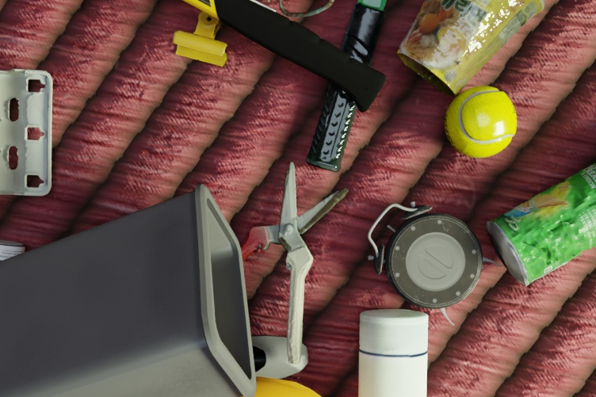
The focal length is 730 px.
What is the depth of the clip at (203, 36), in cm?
70.5
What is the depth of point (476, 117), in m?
0.644
